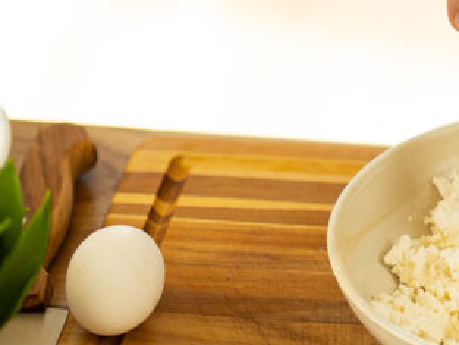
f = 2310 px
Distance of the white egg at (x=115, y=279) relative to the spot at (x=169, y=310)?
45 millimeters
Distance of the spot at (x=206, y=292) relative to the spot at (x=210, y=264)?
22 millimeters
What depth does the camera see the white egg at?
1060 millimeters
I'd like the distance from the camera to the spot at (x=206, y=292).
1108 millimeters
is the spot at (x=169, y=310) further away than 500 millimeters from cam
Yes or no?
Yes
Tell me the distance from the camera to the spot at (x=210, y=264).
1127 millimeters
